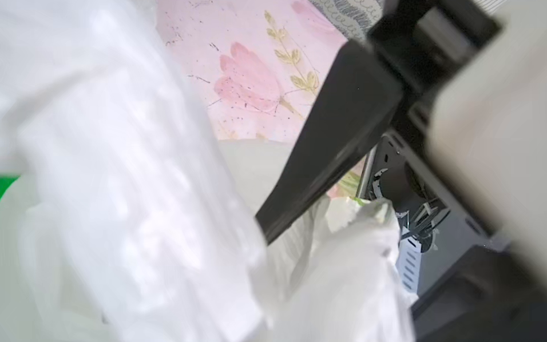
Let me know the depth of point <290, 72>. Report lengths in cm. 57.6 cm
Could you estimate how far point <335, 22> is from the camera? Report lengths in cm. 76.2 cm
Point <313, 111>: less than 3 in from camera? nope
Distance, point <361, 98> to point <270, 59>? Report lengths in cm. 47.6 cm
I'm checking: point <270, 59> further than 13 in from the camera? yep
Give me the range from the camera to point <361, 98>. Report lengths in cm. 10.6 cm
